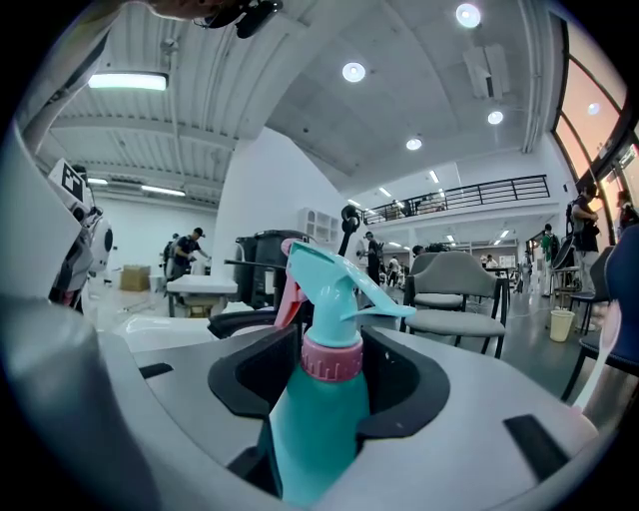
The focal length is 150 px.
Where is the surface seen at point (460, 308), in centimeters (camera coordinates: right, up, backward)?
(102.4, -41.1, -87.7)

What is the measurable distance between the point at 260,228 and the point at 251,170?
103.2cm

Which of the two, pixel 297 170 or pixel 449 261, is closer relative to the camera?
pixel 449 261

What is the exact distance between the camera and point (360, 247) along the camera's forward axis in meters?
4.449

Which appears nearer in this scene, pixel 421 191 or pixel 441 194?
pixel 441 194

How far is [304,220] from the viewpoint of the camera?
3.068 metres

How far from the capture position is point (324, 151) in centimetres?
554.8

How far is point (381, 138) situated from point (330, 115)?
2.020 meters

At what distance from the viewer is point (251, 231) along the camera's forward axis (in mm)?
2390

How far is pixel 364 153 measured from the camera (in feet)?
17.870

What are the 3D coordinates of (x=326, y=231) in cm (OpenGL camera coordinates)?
(4.7, 53.4, -341.1)

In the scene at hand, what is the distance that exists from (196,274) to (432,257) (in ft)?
8.273

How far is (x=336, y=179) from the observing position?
6712 millimetres

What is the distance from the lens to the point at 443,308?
926 millimetres

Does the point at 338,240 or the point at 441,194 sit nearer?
the point at 338,240

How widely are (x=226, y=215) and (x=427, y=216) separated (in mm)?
5662

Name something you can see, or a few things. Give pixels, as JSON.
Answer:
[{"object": "teal spray bottle", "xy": [318, 419]}]

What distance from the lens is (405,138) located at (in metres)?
4.269
